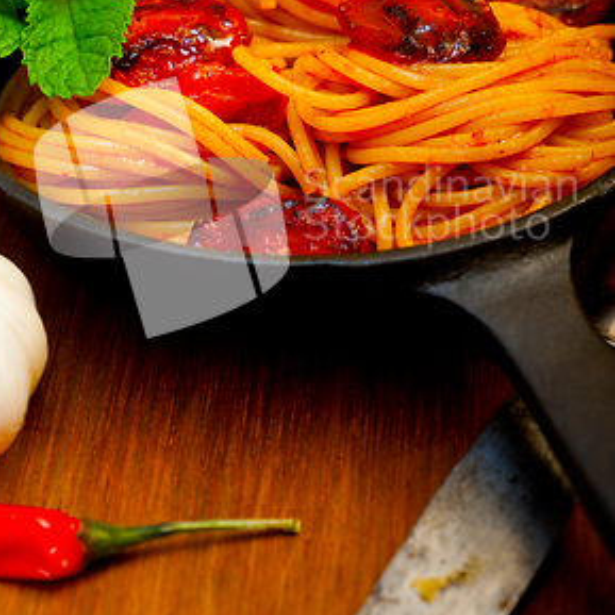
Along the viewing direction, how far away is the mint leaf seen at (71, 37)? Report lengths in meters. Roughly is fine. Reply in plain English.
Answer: The depth of the mint leaf seen at (71, 37) is 0.37 m.
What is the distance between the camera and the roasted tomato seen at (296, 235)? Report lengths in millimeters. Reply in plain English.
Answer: The roasted tomato seen at (296, 235) sits 345 mm from the camera.
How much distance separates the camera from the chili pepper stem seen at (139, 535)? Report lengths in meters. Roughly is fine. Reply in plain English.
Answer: In this image, the depth of the chili pepper stem seen at (139, 535) is roughly 0.33 m.
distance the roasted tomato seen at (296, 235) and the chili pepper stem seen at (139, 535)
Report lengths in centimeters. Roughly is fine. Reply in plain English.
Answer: The Euclidean distance from the roasted tomato seen at (296, 235) to the chili pepper stem seen at (139, 535) measures 8 cm.
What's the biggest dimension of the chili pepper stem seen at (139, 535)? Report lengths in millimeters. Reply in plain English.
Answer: At full length, the chili pepper stem seen at (139, 535) measures close to 48 mm.
